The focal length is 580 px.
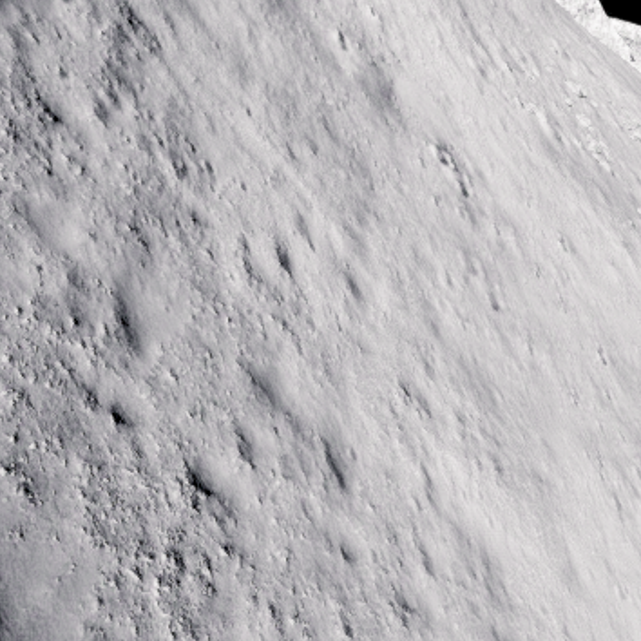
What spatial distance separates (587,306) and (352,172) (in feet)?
33.3

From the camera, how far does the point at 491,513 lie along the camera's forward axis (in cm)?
1212

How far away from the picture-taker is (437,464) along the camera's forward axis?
1165 cm

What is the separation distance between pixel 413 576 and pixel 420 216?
9.38 metres

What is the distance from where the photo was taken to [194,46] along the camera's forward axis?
12241 mm

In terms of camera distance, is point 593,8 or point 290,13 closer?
point 290,13

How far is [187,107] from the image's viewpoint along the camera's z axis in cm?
1097

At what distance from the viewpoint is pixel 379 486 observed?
10.0 meters

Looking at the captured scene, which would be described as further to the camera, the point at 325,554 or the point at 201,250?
the point at 201,250

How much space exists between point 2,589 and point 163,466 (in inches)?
90.9

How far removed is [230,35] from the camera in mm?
13626

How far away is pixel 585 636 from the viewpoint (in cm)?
1235

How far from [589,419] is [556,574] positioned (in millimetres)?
5293

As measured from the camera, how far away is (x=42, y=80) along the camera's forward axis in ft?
27.3

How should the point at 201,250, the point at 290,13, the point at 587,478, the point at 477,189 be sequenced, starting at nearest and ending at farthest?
the point at 201,250
the point at 587,478
the point at 290,13
the point at 477,189

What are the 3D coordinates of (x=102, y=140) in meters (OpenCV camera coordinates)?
(-3.46, -2.84, 8.76)

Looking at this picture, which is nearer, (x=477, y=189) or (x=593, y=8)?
(x=477, y=189)

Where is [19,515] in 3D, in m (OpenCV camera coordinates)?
(-2.93, 1.89, 5.28)

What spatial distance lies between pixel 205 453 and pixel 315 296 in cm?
458

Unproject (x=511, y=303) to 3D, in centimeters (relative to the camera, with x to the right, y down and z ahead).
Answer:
(516, -47, 1688)

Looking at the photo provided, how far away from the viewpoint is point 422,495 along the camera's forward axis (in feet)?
35.6

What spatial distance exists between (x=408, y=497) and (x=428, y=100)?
14.3 m

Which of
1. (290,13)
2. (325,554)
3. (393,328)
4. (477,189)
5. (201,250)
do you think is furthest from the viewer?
(477,189)
